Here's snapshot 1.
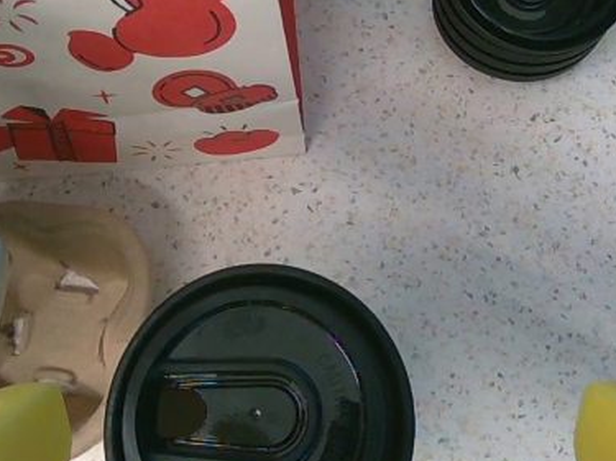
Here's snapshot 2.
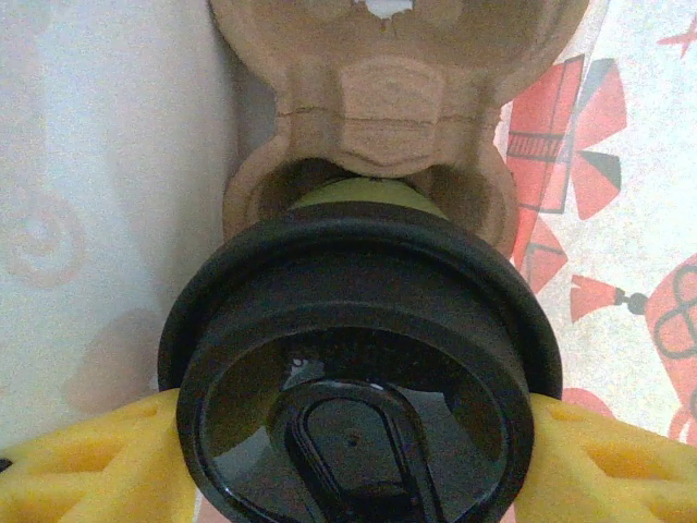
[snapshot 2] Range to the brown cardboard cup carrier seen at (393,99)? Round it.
0.13 m.
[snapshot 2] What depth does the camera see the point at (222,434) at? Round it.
0.08 m.
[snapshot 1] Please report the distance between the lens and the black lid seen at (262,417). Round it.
0.18 m.
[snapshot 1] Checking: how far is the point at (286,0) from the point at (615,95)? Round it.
0.20 m.
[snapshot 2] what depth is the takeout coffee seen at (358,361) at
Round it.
0.07 m.
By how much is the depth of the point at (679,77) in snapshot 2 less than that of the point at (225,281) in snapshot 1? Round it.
0.11 m.
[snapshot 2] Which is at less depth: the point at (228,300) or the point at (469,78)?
The point at (228,300).
